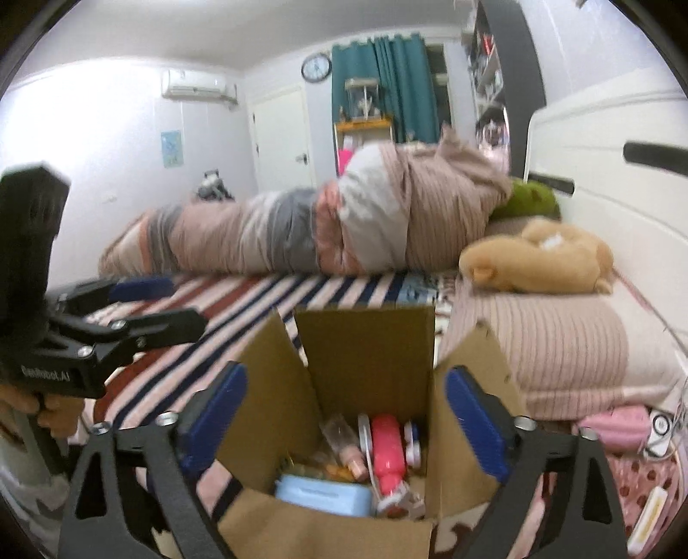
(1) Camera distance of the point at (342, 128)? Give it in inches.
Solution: 97.8 in.
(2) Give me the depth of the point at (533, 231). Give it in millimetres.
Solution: 497 mm.
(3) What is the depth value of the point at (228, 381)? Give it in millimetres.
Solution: 95 mm.
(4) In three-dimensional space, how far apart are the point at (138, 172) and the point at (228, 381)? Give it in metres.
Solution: 2.850 m.
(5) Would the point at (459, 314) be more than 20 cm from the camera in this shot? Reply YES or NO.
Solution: YES.
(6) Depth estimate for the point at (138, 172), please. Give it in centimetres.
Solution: 178.6 cm.
